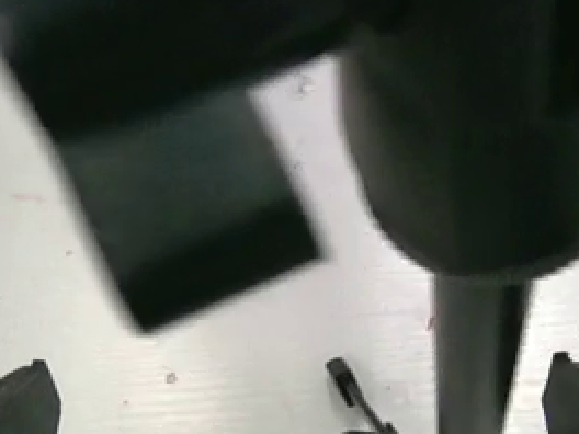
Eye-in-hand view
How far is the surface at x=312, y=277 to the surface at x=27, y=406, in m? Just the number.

0.242

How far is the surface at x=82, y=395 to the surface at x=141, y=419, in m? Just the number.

0.029

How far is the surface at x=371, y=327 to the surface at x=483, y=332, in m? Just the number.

0.273

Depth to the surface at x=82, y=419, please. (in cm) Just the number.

35.8

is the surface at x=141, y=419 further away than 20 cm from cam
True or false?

true

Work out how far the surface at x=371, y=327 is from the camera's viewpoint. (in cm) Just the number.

35.7

